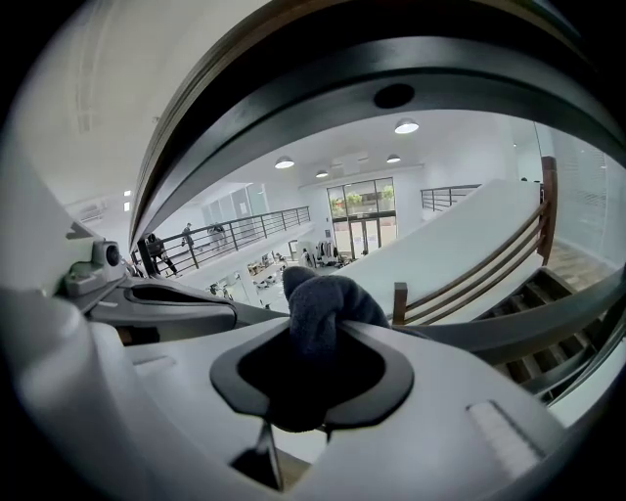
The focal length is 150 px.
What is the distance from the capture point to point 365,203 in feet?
22.590

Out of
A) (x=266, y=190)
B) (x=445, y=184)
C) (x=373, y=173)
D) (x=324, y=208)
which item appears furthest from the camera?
(x=324, y=208)

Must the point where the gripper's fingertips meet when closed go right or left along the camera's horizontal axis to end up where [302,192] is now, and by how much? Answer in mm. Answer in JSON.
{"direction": "left", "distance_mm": 725}

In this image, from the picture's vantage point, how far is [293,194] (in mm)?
6779

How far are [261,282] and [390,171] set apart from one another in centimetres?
692.2

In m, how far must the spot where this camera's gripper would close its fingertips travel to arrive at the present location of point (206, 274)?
3.608

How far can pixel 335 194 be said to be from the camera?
7256mm

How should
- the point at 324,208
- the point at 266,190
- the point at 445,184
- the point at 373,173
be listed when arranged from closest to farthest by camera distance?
the point at 445,184 < the point at 266,190 < the point at 373,173 < the point at 324,208

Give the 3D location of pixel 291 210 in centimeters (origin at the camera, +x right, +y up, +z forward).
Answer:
(-107.9, 156.8, 629.7)

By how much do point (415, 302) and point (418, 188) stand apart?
6.260 metres

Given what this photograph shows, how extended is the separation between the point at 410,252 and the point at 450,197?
11.388 feet

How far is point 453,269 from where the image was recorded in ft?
3.901

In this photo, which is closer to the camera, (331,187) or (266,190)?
(266,190)

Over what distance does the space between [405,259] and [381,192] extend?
6.129 m

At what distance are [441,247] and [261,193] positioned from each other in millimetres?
5466

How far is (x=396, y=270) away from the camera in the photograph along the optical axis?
146.2cm

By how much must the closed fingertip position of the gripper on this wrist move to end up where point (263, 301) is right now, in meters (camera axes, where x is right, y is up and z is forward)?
(-1.734, -1.765, 4.408)

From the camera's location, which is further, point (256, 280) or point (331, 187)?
point (331, 187)

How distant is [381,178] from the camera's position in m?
6.239

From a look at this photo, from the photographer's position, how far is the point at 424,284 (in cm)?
135.8

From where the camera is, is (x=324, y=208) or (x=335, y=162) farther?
(x=324, y=208)

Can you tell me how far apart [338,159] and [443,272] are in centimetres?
514.9

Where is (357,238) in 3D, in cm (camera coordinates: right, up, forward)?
(215.0, 43.8, 757.0)

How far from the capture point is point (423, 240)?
1272mm

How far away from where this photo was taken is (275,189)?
550.9 cm

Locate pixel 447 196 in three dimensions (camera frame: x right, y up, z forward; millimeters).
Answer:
(3800, 1465, 3318)

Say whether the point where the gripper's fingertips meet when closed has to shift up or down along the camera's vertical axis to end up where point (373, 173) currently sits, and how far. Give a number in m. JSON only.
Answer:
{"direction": "up", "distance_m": 3.405}
